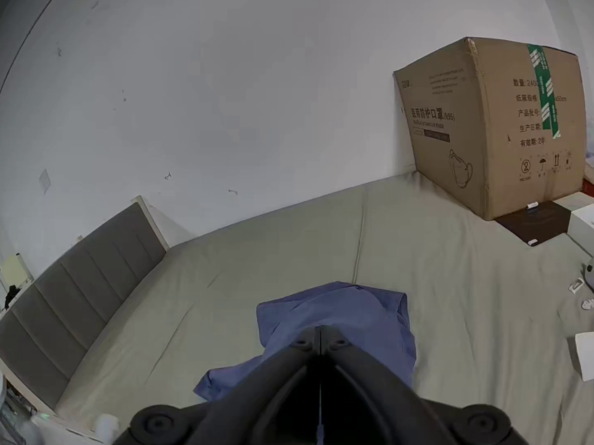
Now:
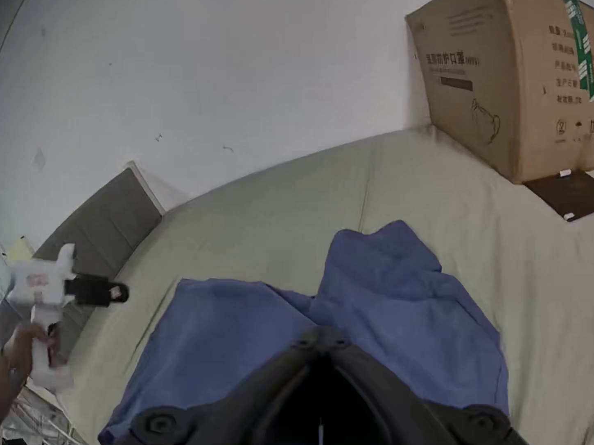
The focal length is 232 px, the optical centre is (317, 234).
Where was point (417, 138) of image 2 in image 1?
[404, 184]
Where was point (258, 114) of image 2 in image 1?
[262, 162]
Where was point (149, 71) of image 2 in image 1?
[162, 112]
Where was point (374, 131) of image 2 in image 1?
[365, 178]
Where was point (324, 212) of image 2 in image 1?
[324, 251]
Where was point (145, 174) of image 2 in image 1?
[152, 209]
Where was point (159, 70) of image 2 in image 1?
[171, 113]
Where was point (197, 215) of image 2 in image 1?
[204, 252]
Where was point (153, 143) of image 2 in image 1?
[162, 181]
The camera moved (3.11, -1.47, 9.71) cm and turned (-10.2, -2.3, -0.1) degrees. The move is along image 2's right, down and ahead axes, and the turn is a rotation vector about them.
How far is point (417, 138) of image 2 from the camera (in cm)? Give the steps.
Same point in image 1: (404, 184)
Lens distortion: too large to triangulate
Estimated depth ~ 77.6 cm
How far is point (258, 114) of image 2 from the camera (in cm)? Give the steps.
Same point in image 1: (262, 162)
Lens distortion: too large to triangulate
Estimated depth ~ 90.1 cm
